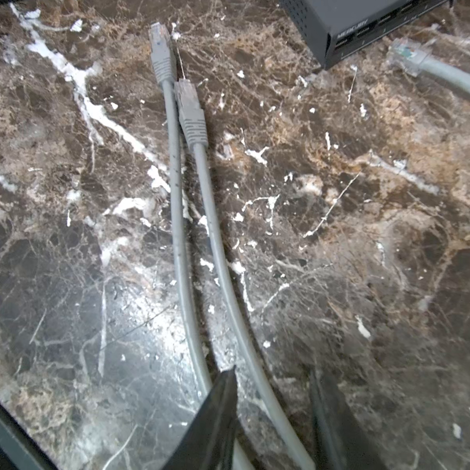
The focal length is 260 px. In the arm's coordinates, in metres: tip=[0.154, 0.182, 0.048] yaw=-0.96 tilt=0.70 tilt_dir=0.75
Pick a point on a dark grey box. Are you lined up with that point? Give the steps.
Dark grey box: at (338, 25)
Where the gripper would land if lowered straight down: (280, 358)
Offset right in the picture ≈ 0.033 m
Offset up in the picture ≈ 0.157 m
Picture right, in the arm's axes = (cos(yaw), sin(yaw)) = (cos(-0.96), sin(-0.96)) = (0.574, -0.819)
Picture up, in the arm's axes = (-sin(yaw), cos(yaw)) = (0.819, 0.574)
Move = offset right × picture right + offset up × picture up = 0.033 × (0.574, -0.819) + 0.157 × (0.819, 0.574) = (0.148, 0.063) m
New position = tip + move = (0.154, 0.182) + (0.148, 0.063) = (0.302, 0.245) m
Distance to move = √(0.148² + 0.063²) = 0.161 m
Lined up (within 0.02 m)? 0.161 ≥ 0.02, so no
